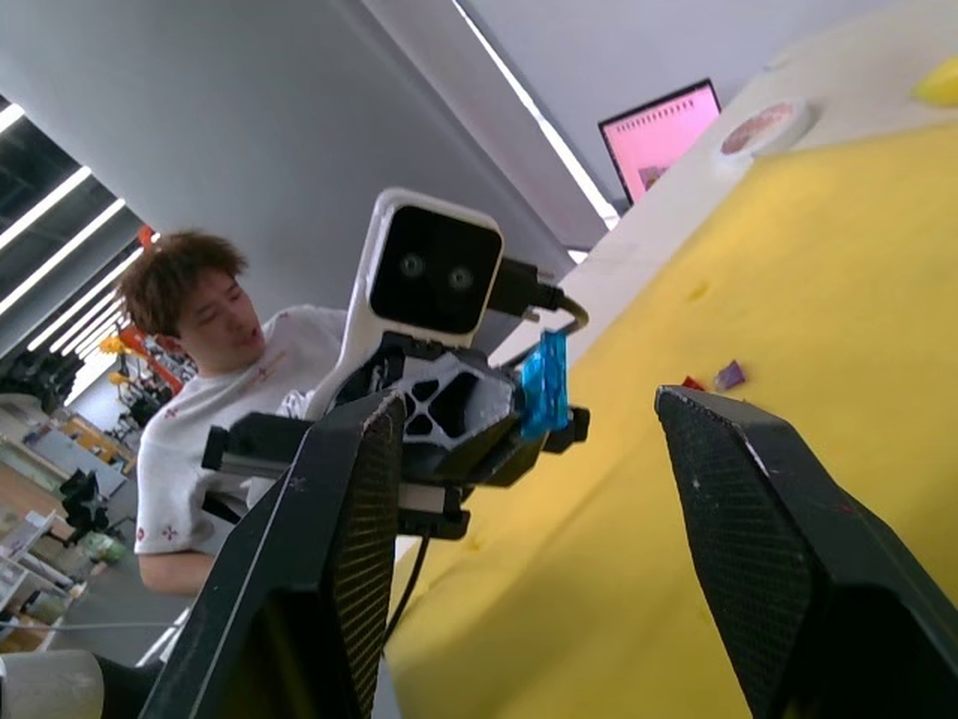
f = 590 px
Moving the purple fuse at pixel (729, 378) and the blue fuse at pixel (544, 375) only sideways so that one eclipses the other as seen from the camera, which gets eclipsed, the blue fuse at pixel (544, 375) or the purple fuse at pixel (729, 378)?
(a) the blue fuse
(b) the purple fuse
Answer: (b) the purple fuse
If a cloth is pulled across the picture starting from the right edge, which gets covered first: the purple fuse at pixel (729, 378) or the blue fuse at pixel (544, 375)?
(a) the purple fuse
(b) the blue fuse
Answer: (a) the purple fuse
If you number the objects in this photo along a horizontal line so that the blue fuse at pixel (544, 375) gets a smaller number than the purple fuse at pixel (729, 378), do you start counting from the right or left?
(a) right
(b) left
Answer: (b) left
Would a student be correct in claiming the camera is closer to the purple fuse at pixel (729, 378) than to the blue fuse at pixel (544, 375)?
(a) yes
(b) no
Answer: (b) no
